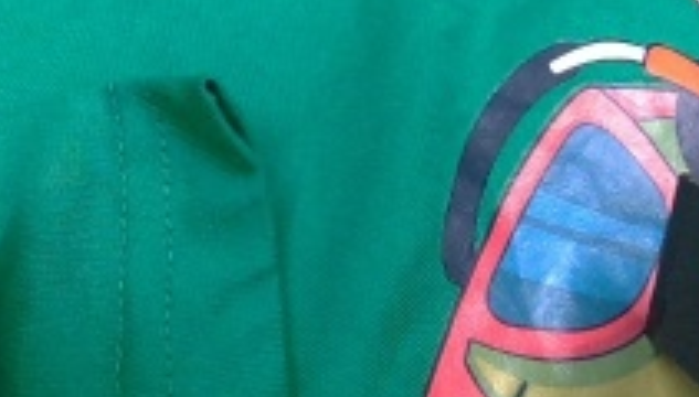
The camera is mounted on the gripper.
<question>I want to know how far the surface at (432, 322) is from the camera. I need it in centimeters.</question>
<answer>~9.9 cm</answer>
<question>how far is the surface at (667, 355) from the surface at (38, 90) in real life
I need it in centimeters.</question>
<answer>~9.3 cm</answer>
<question>What's farther from the viewpoint: the surface at (117, 150) or the surface at (674, 24)?</question>
<answer>The surface at (674, 24)</answer>
<question>Depth of the surface at (38, 90) from the viewer (centimeters)?</question>
<answer>~10.4 cm</answer>
<question>Estimate how far from the lens the surface at (667, 355) is. I need it in centimeters.</question>
<answer>~9.5 cm</answer>
